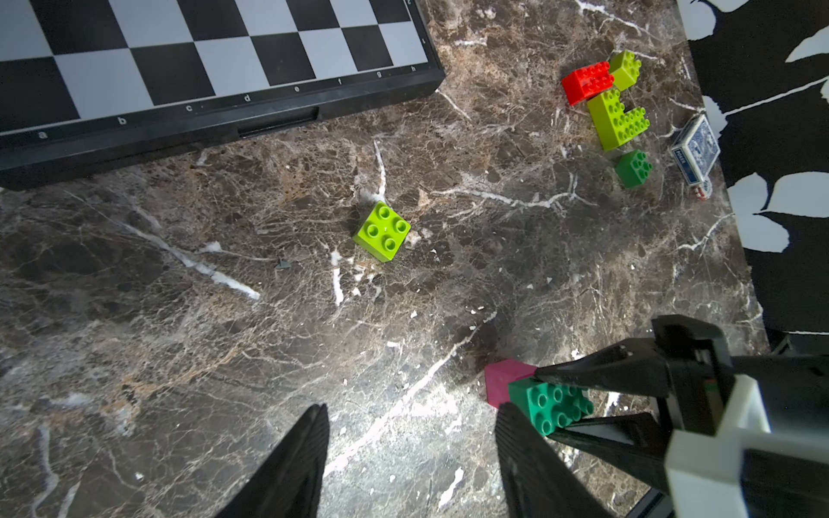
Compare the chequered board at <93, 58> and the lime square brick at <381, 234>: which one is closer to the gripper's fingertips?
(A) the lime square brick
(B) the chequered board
A
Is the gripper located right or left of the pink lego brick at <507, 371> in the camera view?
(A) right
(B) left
B
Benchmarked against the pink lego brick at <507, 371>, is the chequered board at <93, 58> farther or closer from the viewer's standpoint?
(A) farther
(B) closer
B
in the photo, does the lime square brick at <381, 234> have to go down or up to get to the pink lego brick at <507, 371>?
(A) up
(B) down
B
